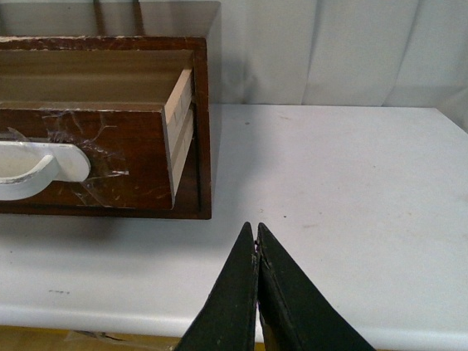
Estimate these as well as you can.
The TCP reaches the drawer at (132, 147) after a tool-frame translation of 2.5 in to the left, 1.2 in down and 4.3 in forward.
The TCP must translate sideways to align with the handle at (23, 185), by 4.9 in to the left.
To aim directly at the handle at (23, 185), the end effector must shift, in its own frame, down.
